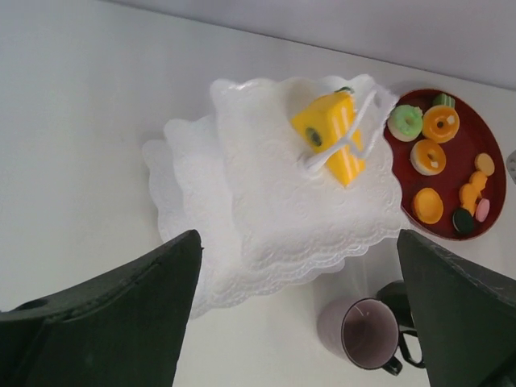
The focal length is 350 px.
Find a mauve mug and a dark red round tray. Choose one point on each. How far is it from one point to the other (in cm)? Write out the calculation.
Mauve mug: at (357, 320), depth ≈ 52.9 cm
Dark red round tray: at (473, 141), depth ≈ 72.3 cm
Offset in the image plane ≈ 41.0 cm
Depth offset = 72.3 - 52.9 = 19.4 cm
Straight-line distance = √(offset in the image plane² + depth offset²) = √(41.0² + 19.4²) = 45.4 cm
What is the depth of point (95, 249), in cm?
43.6
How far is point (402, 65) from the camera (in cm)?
70.4
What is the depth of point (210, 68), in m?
0.550
